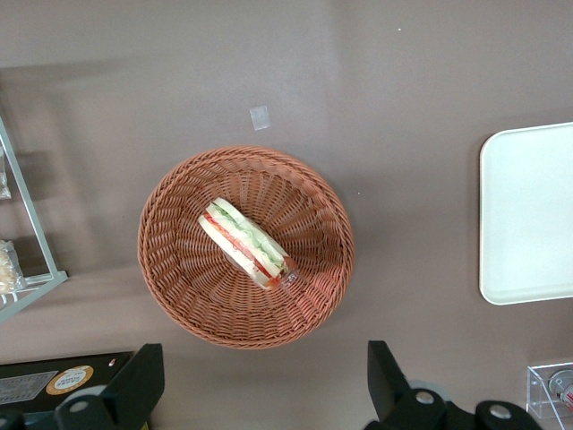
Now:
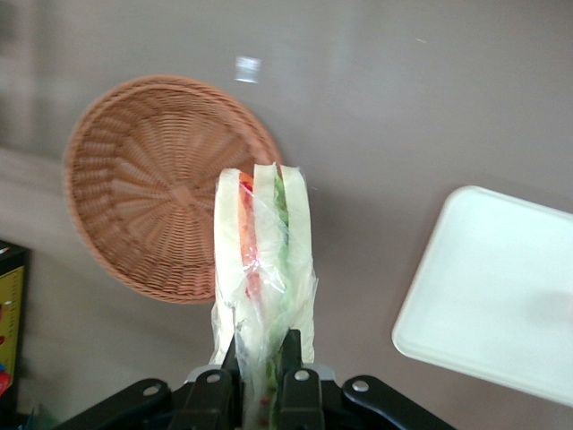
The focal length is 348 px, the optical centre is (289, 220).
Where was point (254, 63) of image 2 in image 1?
[265, 109]
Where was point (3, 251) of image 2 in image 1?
[111, 364]
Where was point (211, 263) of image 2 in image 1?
[296, 297]
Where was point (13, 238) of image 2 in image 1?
[115, 348]
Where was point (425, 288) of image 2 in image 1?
[493, 238]
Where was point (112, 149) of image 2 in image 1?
[171, 235]
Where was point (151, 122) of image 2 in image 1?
[196, 197]
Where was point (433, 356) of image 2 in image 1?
[526, 294]
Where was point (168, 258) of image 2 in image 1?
[256, 308]
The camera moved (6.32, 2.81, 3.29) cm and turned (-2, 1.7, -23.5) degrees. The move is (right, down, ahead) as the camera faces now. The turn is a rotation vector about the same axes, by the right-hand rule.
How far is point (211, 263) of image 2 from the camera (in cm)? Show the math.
In image 1: (296, 297)
Lens distortion: small
Without the rotation = (296, 297) rotated by (2, -1.7, 23.5) degrees = (257, 279)
Disparity in x = 257 - 211 = 46 px
Pixels from centre = 257 - 289 = -32 px
Depth = (focal length · move right - pixels from centre · move ahead) / disparity = (348 · 6.32 - (-32) · 3.29) / 46 = (2199.36 - (-105.28)) / 46 = 2304.64 / 46 = 50.1 cm
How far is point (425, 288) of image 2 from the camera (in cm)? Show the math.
In image 1: (493, 238)
Lens distortion: small
Without the rotation = (493, 238) rotated by (2, -1.7, 23.5) degrees = (458, 302)
Disparity in x = 458 - 425 = 33 px
Pixels from centre = 458 - 289 = 169 px
Depth = (focal length · move right - pixels from centre · move ahead) / disparity = (348 · 6.32 - 169 · 3.29) / 33 = (2199.36 - 556.01) / 33 = 1643.35 / 33 = 49.8 cm
